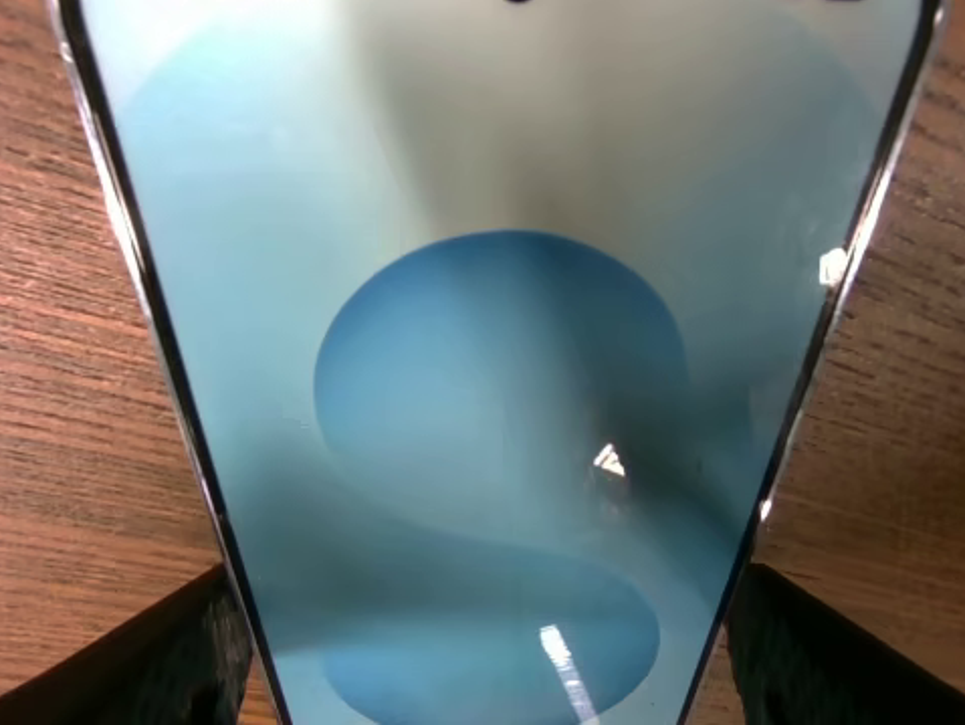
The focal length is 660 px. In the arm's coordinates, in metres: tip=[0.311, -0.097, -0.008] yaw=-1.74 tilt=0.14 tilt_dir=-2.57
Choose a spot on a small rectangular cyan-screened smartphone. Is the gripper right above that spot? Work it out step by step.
Small rectangular cyan-screened smartphone: at (503, 404)
Going straight down, the gripper lands at: (497, 595)
Gap right in the picture ≈ 0.000 m
Gap up in the picture ≈ 0.034 m
Picture right, in the arm's axes = (cos(yaw), sin(yaw)) = (cos(-1.74), sin(-1.74)) = (-0.168, -0.986)
Picture up, in the arm's axes = (-sin(yaw), cos(yaw)) = (0.986, -0.168)
Move = gap right · picture right + gap up · picture up = 0.000 · (-0.168, -0.986) + 0.034 · (0.986, -0.168) = (0.034, -0.006) m
Goal = tip + move = (0.311, -0.097) + (0.034, -0.006) = (0.345, -0.103) m
Distance to move = √(0.034² + (-0.006)²) = 0.035 m
Lined up (within 0.02 m)? 0.035 ≥ 0.02, so no
